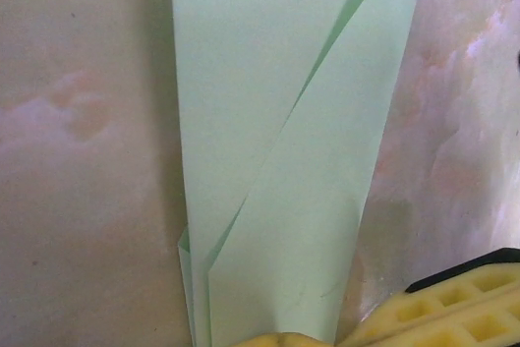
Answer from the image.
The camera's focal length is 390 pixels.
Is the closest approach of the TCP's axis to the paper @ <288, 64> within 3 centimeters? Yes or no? no
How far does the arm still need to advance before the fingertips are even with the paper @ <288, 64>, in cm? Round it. The gripper's remaining advance to be level with the paper @ <288, 64> is 2 centimeters.
